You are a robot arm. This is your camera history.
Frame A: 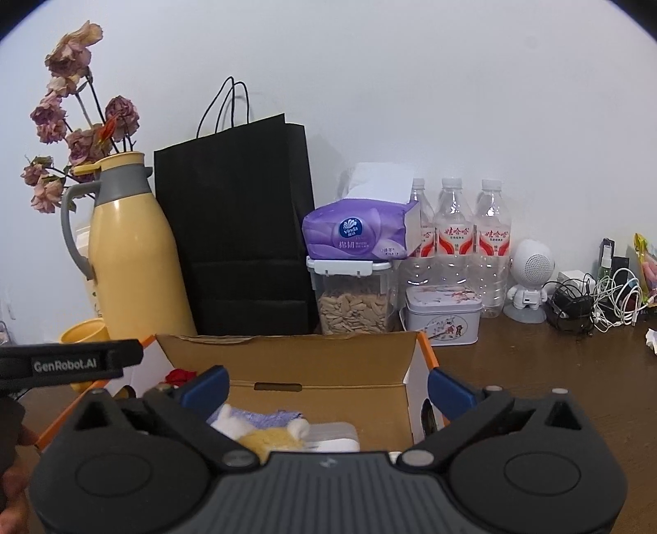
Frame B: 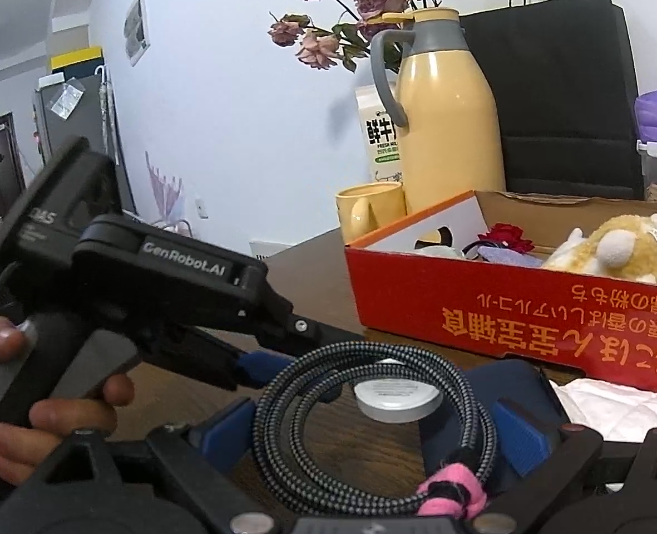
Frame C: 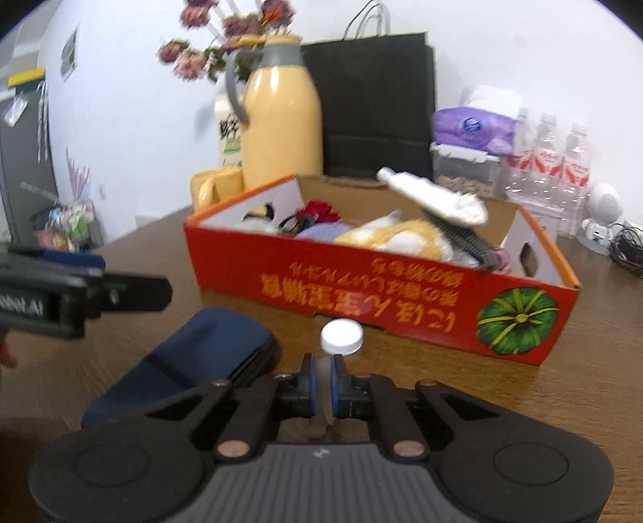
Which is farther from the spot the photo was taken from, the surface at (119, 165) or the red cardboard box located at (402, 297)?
the surface at (119, 165)

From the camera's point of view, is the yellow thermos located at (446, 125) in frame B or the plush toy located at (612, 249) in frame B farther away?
the yellow thermos

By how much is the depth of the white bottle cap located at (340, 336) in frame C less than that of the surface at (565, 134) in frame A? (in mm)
155mm

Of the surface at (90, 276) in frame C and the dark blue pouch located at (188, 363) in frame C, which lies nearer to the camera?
the surface at (90, 276) in frame C

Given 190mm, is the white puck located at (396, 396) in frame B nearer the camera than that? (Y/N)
Y

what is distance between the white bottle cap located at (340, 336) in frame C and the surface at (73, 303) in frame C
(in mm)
roughly 168mm

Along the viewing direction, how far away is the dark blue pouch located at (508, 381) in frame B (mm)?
roughly 191mm

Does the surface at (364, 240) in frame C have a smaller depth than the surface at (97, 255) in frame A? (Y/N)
Y

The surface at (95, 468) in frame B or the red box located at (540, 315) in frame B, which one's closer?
the surface at (95, 468) in frame B

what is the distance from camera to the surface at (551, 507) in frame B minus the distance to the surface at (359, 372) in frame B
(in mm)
roughly -96mm

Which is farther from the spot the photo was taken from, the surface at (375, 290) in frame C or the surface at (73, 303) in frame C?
the surface at (375, 290) in frame C

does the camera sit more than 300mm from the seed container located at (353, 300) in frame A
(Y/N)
Y

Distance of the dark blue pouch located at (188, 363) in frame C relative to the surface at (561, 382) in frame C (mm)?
roughly 265mm

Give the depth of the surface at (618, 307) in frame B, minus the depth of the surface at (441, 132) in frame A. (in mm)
-236mm

